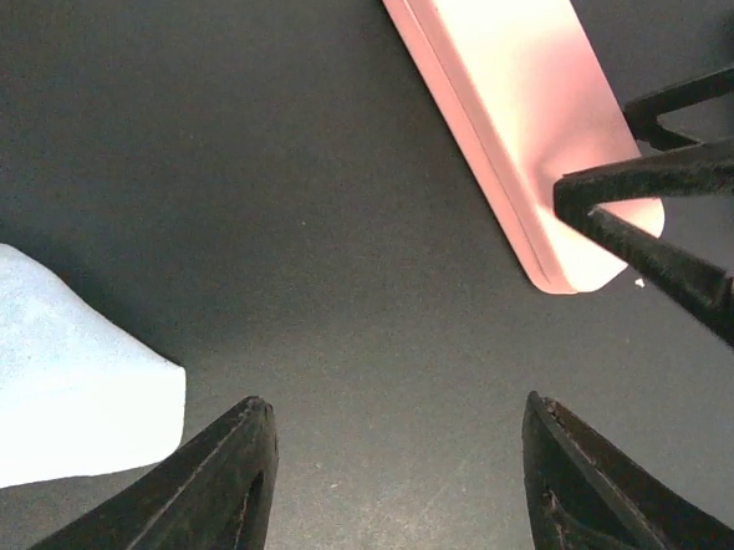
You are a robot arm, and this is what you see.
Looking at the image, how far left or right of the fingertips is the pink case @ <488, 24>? 1.2 in to the right
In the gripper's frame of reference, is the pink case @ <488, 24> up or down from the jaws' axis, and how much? 2.8 in up
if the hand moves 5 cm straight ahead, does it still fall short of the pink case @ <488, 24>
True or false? true
